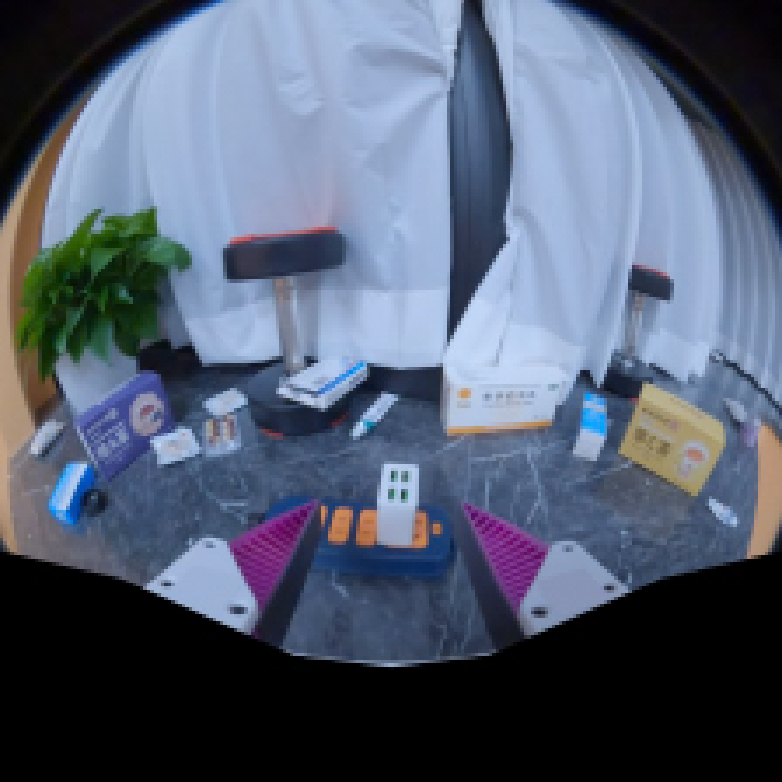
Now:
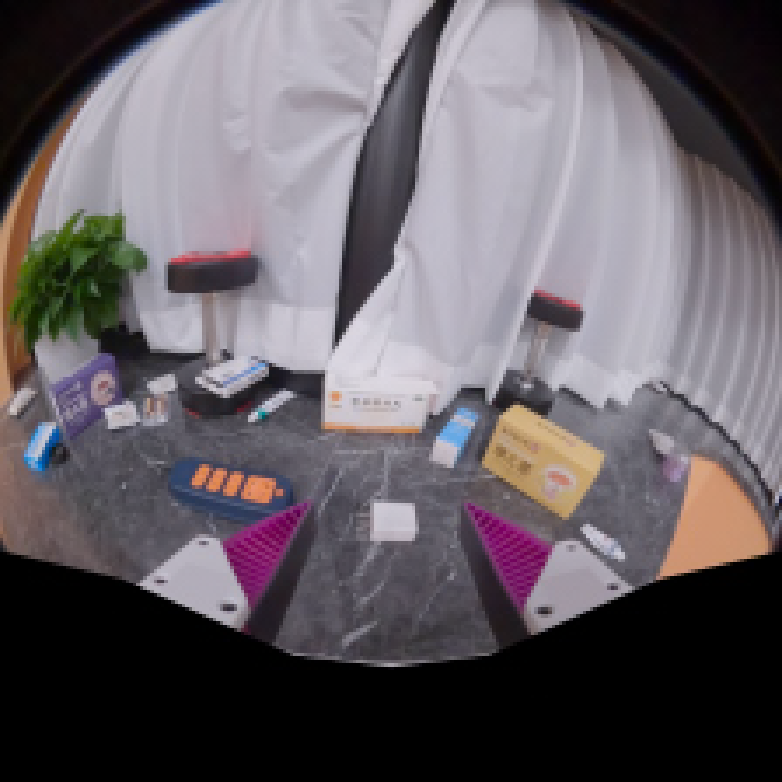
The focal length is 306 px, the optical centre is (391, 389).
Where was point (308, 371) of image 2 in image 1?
[421, 367]
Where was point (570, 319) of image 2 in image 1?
[666, 291]
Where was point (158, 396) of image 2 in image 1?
[223, 416]
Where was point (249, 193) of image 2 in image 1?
[325, 159]
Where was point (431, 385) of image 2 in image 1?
[558, 371]
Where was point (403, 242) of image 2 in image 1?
[513, 212]
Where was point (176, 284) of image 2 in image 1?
[240, 269]
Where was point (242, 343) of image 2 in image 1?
[327, 344]
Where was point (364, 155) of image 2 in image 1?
[452, 118]
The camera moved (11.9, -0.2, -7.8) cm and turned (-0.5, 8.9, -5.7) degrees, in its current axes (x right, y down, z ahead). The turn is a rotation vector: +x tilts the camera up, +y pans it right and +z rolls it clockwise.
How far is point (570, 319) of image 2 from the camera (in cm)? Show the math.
Same point in image 1: (666, 291)
Lens distortion: too large to triangulate
Depth ~ 51.8 cm
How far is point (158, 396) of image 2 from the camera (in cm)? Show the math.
Same point in image 1: (223, 416)
Lens distortion: too large to triangulate
Depth ~ 47.4 cm
